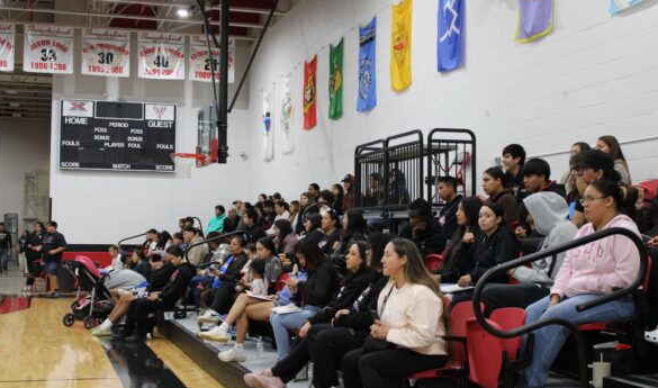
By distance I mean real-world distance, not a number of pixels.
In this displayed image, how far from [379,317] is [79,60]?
15371mm

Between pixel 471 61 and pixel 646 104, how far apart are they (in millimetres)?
2879

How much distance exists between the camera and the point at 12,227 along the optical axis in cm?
2770

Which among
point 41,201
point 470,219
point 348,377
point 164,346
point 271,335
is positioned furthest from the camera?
point 41,201

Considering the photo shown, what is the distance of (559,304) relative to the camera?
3.69m

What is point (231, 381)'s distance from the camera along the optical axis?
6.66 m

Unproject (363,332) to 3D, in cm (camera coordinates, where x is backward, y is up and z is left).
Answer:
(-485, -87, -22)

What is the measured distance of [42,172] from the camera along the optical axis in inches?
1106

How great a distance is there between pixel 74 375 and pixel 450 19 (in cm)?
557

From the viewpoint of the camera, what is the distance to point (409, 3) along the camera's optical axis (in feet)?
32.7

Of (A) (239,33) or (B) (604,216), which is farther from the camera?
(A) (239,33)

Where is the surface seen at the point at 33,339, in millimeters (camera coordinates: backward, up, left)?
(-10155, -1913, 3901)

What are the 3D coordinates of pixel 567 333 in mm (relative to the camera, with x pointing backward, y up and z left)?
(-3661, -660, -1129)

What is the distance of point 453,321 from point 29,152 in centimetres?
2681

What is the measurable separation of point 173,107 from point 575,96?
515 inches

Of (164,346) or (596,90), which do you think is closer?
(596,90)

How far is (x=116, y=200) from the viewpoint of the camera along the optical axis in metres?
18.1

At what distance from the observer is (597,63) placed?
6424 millimetres

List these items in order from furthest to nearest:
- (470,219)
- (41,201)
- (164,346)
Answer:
(41,201), (164,346), (470,219)

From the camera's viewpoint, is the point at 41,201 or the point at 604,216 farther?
the point at 41,201

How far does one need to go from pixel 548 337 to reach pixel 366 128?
800 centimetres

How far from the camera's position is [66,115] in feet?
57.7

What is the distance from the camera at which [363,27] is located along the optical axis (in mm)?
11543
